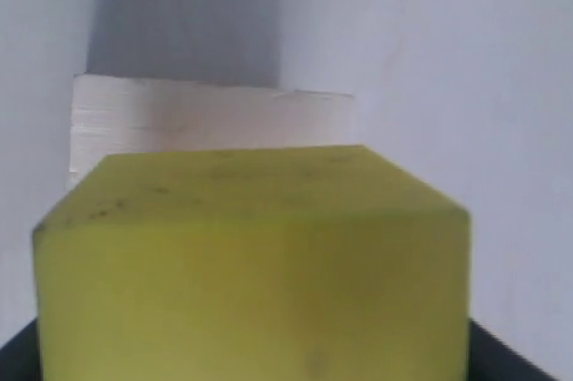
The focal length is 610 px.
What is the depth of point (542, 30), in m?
0.28
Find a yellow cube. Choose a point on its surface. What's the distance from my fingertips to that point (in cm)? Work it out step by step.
Where the fingertips would meet: at (248, 339), depth ≈ 12.0 cm
Yellow cube: at (255, 315), depth ≈ 7.7 cm
Ahead = object depth − fingertip depth = 7.7 − 12.0 = -4.3 cm
Right of the fingertips ≈ 0.0 cm
Down from the fingertips ≈ -1.5 cm
Straight-line distance = √(ahead² + right² + down²) = √((-4.3)² + 0.0² + (-1.5)²) = 4.6 cm
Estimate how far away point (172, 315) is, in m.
0.08
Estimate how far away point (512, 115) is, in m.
0.28
